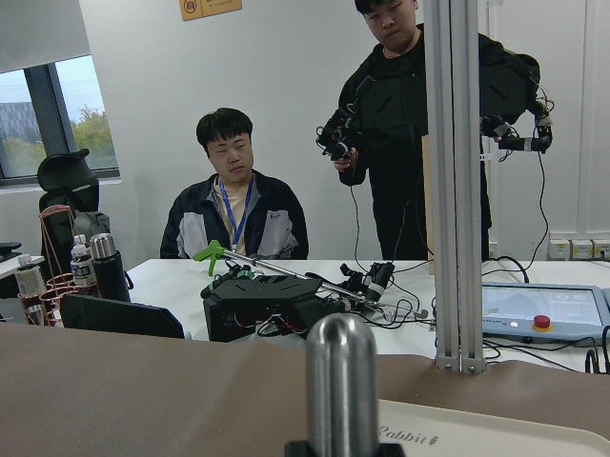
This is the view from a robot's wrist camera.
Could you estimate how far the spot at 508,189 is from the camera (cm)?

It's about 241.1 centimeters away.

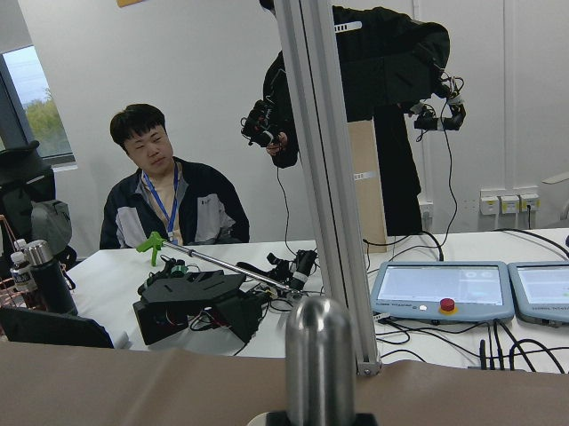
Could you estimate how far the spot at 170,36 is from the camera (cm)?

It's about 254.0 centimeters away.

